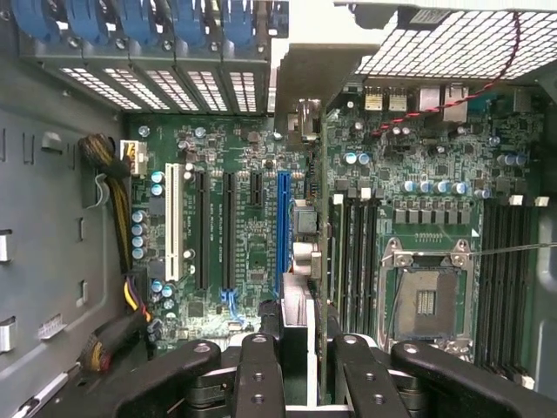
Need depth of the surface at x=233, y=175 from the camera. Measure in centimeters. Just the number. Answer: 25.4
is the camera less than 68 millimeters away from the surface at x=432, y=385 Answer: No.
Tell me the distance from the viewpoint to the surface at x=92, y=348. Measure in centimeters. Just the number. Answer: 19.7
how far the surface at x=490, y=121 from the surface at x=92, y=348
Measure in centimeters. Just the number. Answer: 32.1
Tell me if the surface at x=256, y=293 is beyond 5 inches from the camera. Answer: Yes.
